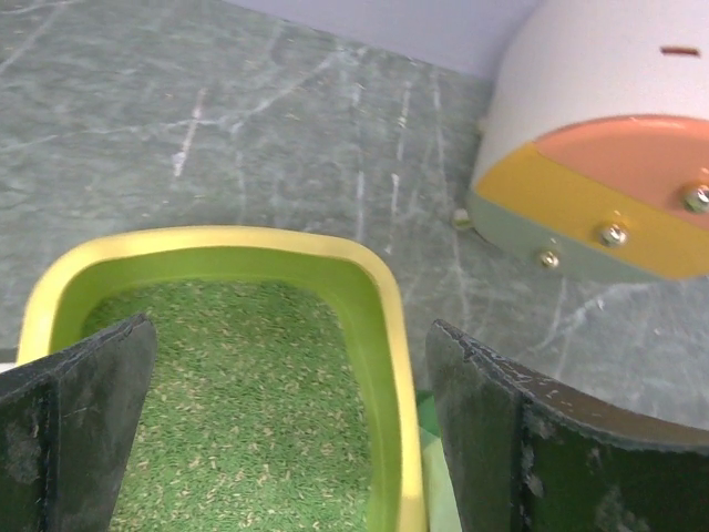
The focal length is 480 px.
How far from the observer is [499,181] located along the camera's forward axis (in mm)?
415

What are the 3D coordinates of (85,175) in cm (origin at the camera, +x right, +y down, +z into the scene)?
(-25.5, -8.6, 43.0)

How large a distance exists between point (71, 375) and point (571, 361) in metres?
0.54

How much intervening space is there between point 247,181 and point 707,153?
36.7cm

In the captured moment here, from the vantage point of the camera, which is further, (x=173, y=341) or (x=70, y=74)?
(x=70, y=74)

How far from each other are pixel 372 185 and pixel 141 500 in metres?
0.37

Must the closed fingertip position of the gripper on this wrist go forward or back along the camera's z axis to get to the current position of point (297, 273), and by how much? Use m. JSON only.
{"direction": "forward", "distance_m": 0.265}

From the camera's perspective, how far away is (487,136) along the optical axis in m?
0.45

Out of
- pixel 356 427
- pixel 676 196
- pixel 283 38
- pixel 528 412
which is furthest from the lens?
pixel 283 38

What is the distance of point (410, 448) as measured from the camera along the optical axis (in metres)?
0.31

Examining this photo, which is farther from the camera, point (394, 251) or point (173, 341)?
point (394, 251)

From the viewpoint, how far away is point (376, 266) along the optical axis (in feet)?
1.06

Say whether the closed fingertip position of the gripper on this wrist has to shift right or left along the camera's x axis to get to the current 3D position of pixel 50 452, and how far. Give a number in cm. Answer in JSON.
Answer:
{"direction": "left", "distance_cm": 3.7}

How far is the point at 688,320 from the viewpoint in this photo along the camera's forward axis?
0.60 meters

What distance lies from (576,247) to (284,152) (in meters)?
0.30

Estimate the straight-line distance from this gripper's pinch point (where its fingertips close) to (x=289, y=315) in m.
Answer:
0.29

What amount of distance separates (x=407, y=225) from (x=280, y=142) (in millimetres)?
161

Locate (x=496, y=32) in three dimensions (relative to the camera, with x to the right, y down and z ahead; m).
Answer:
(0.155, -0.256, 0.540)

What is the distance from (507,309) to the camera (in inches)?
20.87

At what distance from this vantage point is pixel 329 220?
495 mm

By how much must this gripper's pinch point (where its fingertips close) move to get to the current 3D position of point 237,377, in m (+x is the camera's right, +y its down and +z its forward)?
(-0.081, 0.078, 0.257)

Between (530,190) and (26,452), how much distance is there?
402 millimetres

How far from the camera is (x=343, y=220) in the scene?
19.67 inches

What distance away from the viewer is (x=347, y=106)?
1.765 feet

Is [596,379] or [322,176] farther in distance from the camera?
[596,379]

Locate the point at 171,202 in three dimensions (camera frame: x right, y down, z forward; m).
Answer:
(-0.178, -0.062, 0.449)

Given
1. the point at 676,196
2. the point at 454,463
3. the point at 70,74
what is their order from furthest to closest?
1. the point at 70,74
2. the point at 676,196
3. the point at 454,463
